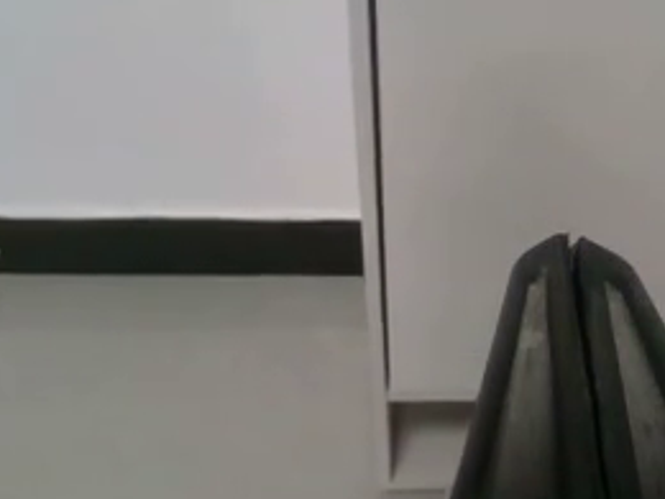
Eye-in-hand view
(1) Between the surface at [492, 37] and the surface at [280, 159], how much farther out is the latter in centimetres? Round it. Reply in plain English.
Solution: It's 38 cm farther away.
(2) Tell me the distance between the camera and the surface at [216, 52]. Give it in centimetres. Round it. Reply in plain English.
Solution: 75 cm, roughly.
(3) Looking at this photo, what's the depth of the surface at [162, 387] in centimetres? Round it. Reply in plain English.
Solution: 82 cm from the camera.
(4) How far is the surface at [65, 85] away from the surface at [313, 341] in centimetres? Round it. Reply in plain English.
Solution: approx 31 cm
